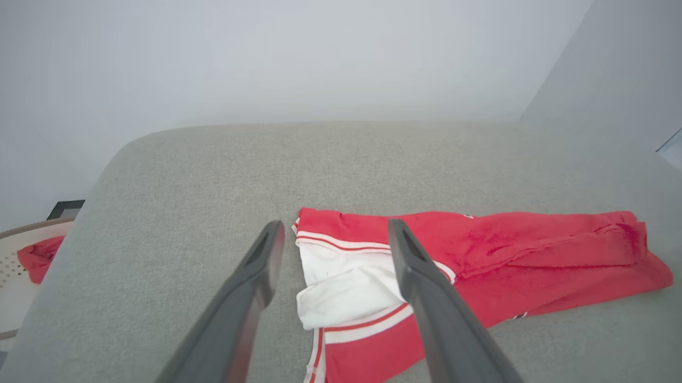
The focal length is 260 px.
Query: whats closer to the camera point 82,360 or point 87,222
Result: Point 82,360
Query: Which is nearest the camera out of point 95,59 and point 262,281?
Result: Point 262,281
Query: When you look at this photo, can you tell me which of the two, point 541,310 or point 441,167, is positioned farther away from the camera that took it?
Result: Point 441,167
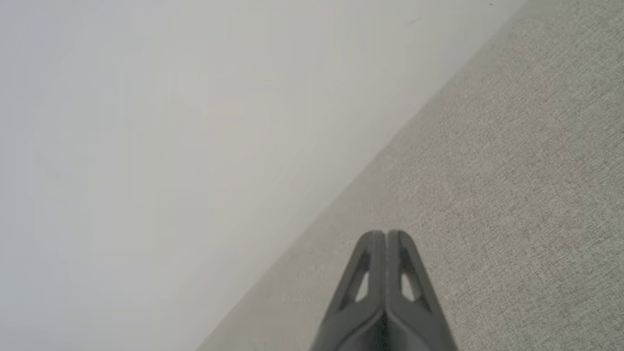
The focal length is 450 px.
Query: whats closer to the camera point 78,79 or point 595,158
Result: Point 595,158
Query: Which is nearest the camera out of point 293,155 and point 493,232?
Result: Point 493,232
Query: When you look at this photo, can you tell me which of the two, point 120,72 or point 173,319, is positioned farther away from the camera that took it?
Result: Point 173,319
